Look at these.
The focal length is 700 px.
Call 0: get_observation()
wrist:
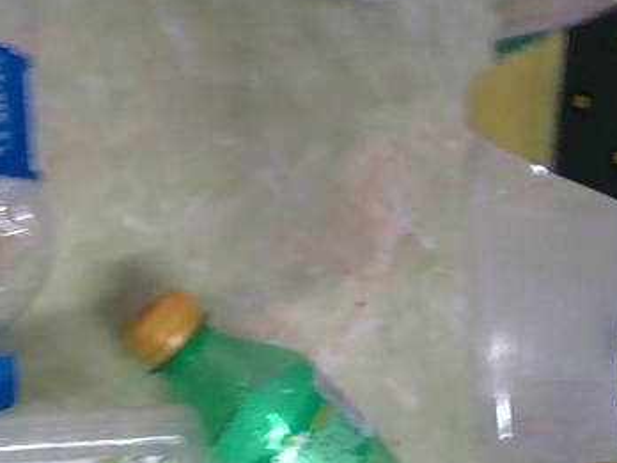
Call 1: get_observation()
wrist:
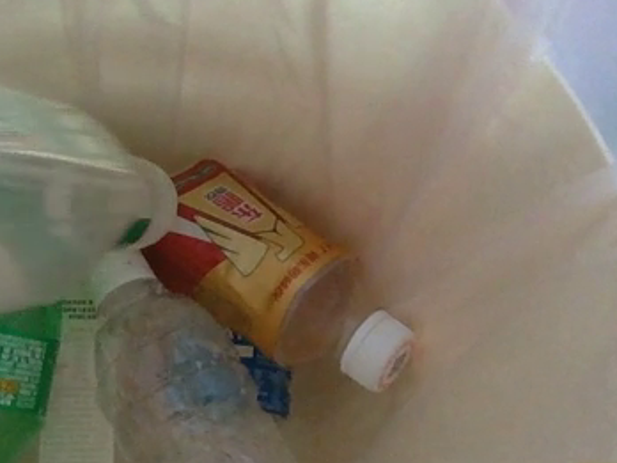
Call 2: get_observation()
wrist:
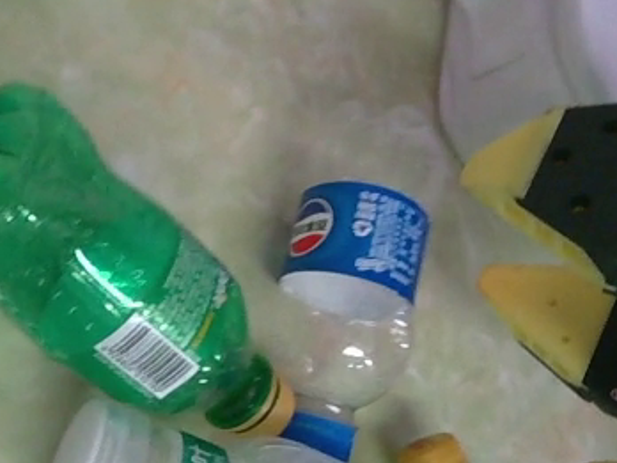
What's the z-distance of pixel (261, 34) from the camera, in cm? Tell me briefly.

The range from the camera to pixel (261, 34) is 35.3 cm.

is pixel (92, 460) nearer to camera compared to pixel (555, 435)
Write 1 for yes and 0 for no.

1

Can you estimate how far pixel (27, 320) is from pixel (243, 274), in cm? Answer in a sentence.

The actual distance between pixel (243, 274) and pixel (27, 320) is close to 12.4 cm.

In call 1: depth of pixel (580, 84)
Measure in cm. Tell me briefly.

The camera is separated from pixel (580, 84) by 19.3 cm.

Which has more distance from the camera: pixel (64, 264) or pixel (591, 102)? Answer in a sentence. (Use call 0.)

Ranking pixel (591, 102) and pixel (64, 264) by depth, the farther comes out as pixel (64, 264).

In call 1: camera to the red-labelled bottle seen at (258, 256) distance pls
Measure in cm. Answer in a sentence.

Seen from the camera, the red-labelled bottle seen at (258, 256) lies at a depth of 29.4 cm.

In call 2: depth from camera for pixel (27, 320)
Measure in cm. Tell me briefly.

Pixel (27, 320) is at a depth of 19.6 cm.

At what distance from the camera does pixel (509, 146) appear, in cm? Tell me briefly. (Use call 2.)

Measured from the camera, pixel (509, 146) is 24.3 cm away.

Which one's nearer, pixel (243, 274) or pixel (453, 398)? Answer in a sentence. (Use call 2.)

Looking at pixel (243, 274) and pixel (453, 398), the camera sits closer to pixel (243, 274).

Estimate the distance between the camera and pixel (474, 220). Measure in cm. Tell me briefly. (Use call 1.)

Along the camera's viewing axis, pixel (474, 220) is 24.4 cm out.

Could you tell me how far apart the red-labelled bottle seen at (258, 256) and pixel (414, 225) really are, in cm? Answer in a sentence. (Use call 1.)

As the crow flies, the red-labelled bottle seen at (258, 256) to pixel (414, 225) is 6.6 cm.

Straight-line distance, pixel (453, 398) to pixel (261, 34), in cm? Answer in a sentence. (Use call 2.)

Pixel (261, 34) lies at a distance from pixel (453, 398) of about 21.6 cm.

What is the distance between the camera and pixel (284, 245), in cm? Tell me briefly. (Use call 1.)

The camera sees pixel (284, 245) at a depth of 29.9 cm.

